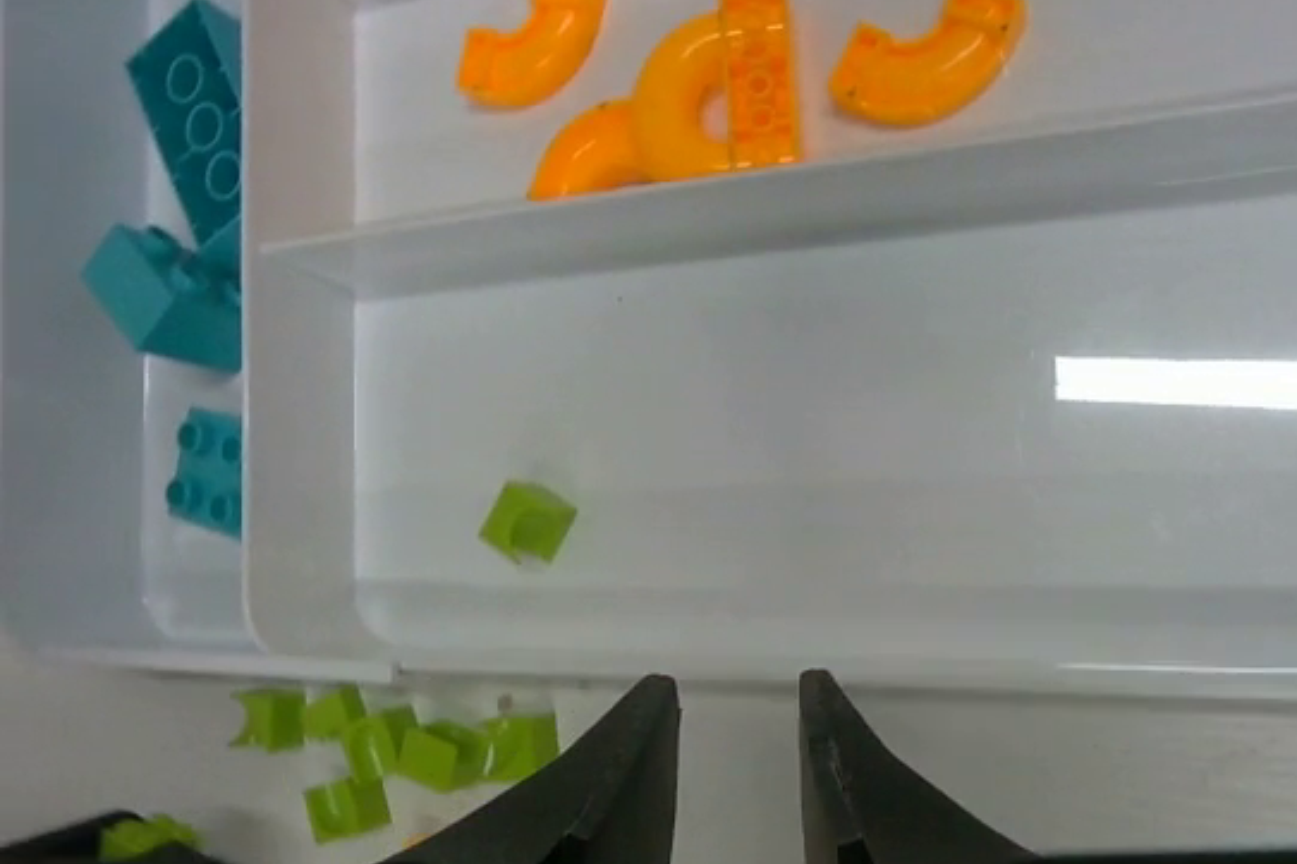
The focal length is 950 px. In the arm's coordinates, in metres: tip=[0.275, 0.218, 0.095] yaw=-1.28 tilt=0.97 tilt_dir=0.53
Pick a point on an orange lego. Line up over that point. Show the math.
Orange lego: at (518, 68)
Going straight down, the gripper lands at: (854, 672)
Error right in the picture ≈ -0.079 m
Error up in the picture ≈ 0.152 m
Picture right, in the arm's axes = (cos(yaw), sin(yaw)) = (cos(-1.28), sin(-1.28)) = (0.287, -0.958)
Picture up, in the arm's axes = (-sin(yaw), cos(yaw)) = (0.958, 0.287)
Move = error right · picture right + error up · picture up = -0.079 · (0.287, -0.958) + 0.152 · (0.958, 0.287) = (0.123, 0.119) m
Goal = tip + move = (0.275, 0.218) + (0.123, 0.119) = (0.398, 0.337) m
Length of the move = √(0.123² + 0.119²) = 0.171 m
Lined up to begin with (within 0.02 m)? 0.171 ≥ 0.02, so no
